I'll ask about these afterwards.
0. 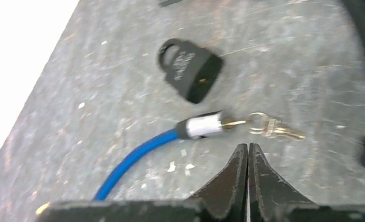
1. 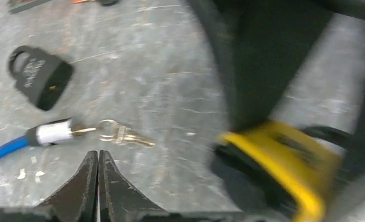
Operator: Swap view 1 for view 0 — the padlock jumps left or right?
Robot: Right.
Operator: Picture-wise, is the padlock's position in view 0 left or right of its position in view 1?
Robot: Right.
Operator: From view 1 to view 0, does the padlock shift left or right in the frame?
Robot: Right.
